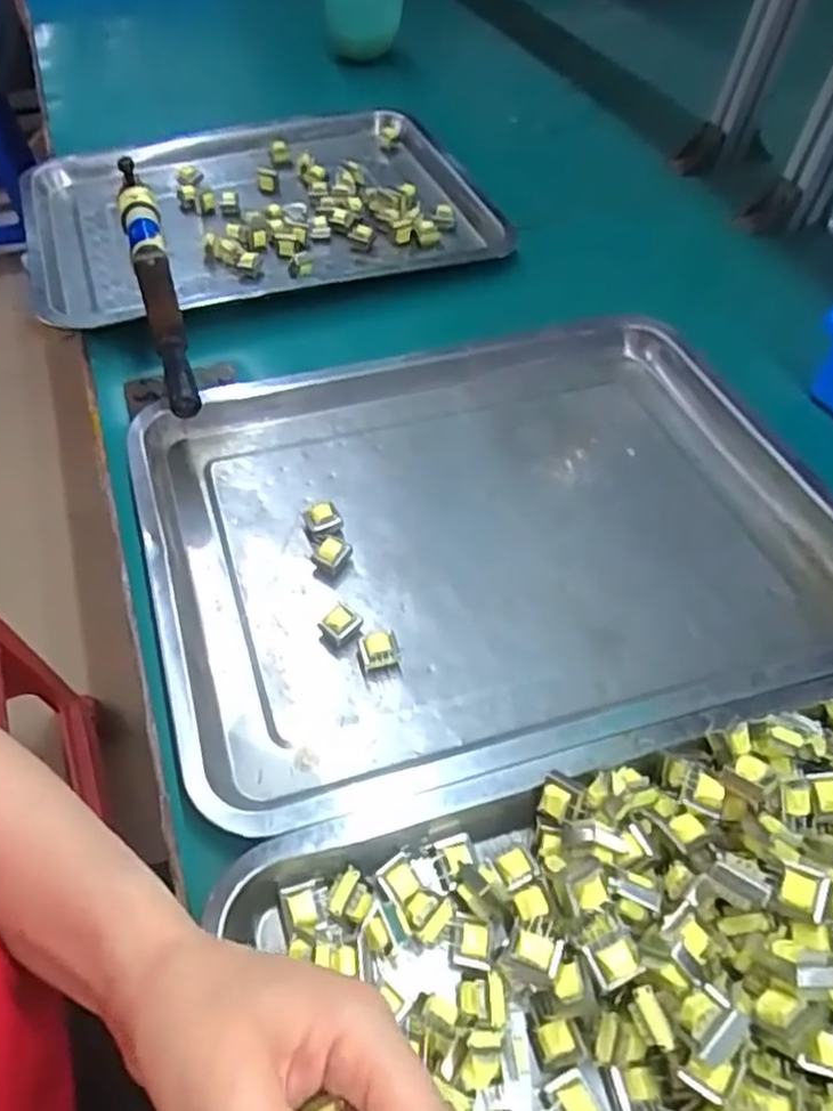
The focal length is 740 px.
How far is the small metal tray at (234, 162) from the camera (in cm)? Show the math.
Edge pixels: (25, 261), (473, 186)
True span ~ 40.8 cm
Apparent span = sqrt((473 - 25)**2 + (261 - 186)**2) = 454 px
Distance = focal length * true span / apparent span = 740 * 40.8 / 454 = 66.5 cm
